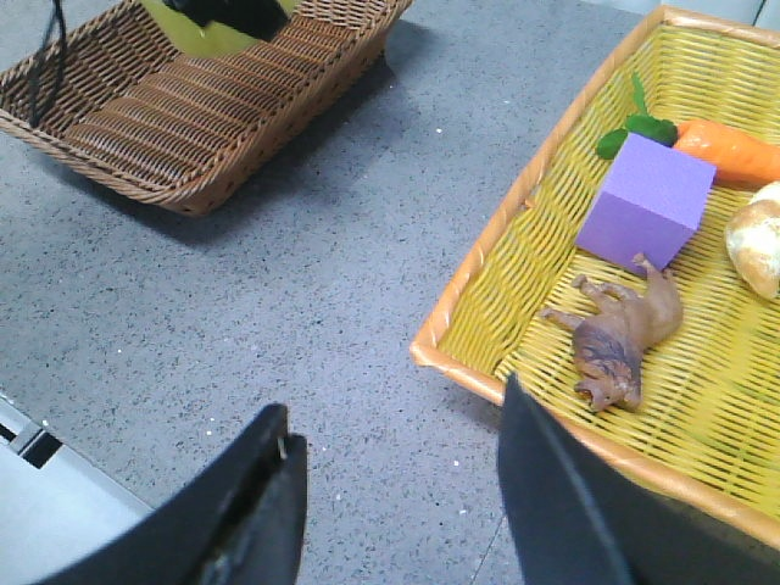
forward gap from the fingertips along the gripper's axis to the purple block = 11 inches
end effector lateral offset to the carrot = Right 10 inches
the croissant near (753, 226) left or right of hand = Right
sideways move to the purple block = Right 6 inches
remaining TCP advance to the carrot = 13 inches
